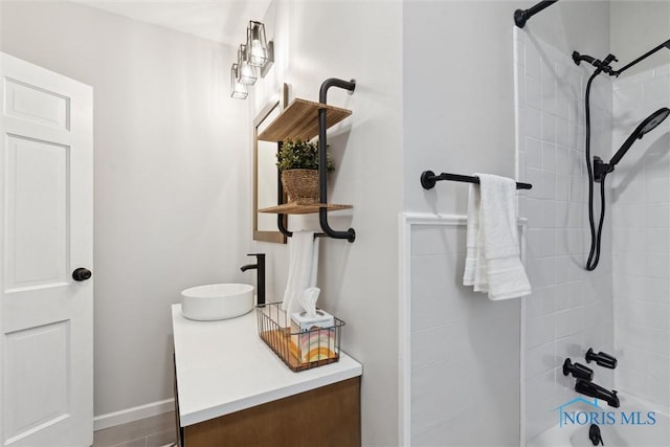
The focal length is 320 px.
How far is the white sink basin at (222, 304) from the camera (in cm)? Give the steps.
Edges: (181, 304), (254, 299)
Physical span ≈ 35.1 cm
Apparent span = √((254 - 181)² + (304 - 299)²) = 73 px
Distance = focal length × physical span / apparent span = 320 × 35.1 / 73 = 153.9 cm
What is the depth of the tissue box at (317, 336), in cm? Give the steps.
Edges: (316, 310), (316, 362)
Physical span ≈ 16.6 cm
Apparent span = 362 - 310 = 52 px
Distance = focal length × physical span / apparent span = 320 × 16.6 / 52 = 102.2 cm
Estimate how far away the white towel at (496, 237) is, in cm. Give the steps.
Edges: (481, 173), (499, 301)
Physical span ≈ 37.2 cm
Apparent span = √((499 - 481)² + (301 - 173)²) = 129 px
Distance = focal length × physical span / apparent span = 320 × 37.2 / 129 = 92.3 cm
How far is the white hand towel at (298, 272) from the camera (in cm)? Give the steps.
Edges: (305, 230), (297, 311)
Physical span ≈ 30.1 cm
Apparent span = √((305 - 297)² + (311 - 230)²) = 81 px
Distance = focal length × physical span / apparent span = 320 × 30.1 / 81 = 118.9 cm
